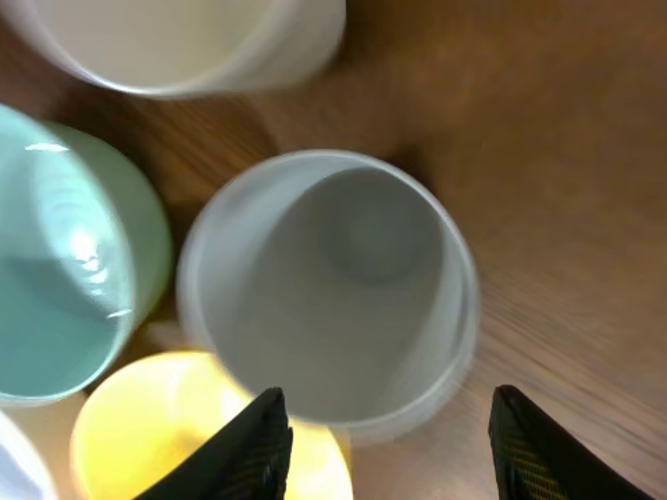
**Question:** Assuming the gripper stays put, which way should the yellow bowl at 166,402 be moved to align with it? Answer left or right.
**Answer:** Right.

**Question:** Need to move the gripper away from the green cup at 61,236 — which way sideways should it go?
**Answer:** Right.

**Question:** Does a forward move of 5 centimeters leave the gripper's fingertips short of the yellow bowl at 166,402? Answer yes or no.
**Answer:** Yes.

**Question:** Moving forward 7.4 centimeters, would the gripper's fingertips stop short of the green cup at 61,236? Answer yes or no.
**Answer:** Yes.

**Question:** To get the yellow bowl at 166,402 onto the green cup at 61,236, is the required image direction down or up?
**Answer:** Up.

